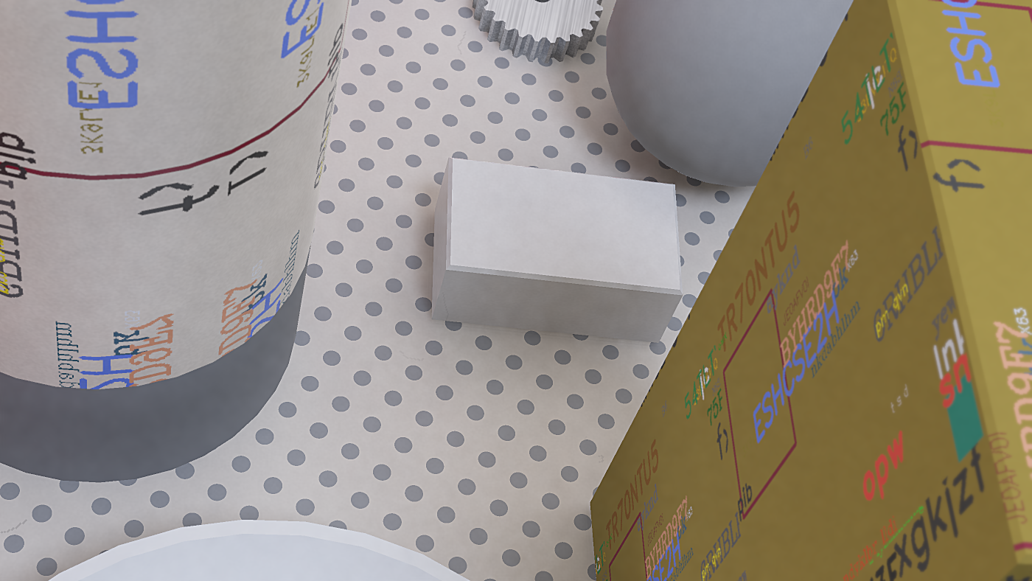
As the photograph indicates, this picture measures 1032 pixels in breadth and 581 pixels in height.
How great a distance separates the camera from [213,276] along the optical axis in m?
0.300

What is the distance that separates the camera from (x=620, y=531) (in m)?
0.344

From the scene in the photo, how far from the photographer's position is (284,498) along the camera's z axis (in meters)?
0.358

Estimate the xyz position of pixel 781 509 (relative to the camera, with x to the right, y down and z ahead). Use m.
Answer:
(0.040, 0.033, 0.253)

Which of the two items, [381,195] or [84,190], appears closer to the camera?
[84,190]

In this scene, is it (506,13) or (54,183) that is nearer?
(54,183)

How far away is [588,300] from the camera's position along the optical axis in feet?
1.256

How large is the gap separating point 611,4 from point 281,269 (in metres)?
0.172

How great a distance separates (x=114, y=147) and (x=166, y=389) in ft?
0.264

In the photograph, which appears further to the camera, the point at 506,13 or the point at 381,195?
the point at 506,13

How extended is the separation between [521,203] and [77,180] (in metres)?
0.141

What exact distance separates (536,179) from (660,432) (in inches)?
3.62

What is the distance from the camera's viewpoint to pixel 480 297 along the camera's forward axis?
0.382 m

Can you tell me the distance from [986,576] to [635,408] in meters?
0.203

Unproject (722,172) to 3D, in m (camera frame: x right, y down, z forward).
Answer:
(0.050, -0.029, 0.400)

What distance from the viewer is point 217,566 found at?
32.4cm

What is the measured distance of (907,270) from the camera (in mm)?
213

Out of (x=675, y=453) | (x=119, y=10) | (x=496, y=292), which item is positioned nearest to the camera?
(x=119, y=10)

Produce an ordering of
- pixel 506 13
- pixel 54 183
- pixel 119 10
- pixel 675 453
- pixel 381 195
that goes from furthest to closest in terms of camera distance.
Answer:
pixel 506 13
pixel 381 195
pixel 675 453
pixel 54 183
pixel 119 10

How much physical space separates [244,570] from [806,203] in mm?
141

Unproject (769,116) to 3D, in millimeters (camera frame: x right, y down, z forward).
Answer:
(59, -40, 384)

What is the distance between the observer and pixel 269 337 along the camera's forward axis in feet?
1.121

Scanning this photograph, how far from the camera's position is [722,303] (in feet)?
0.943
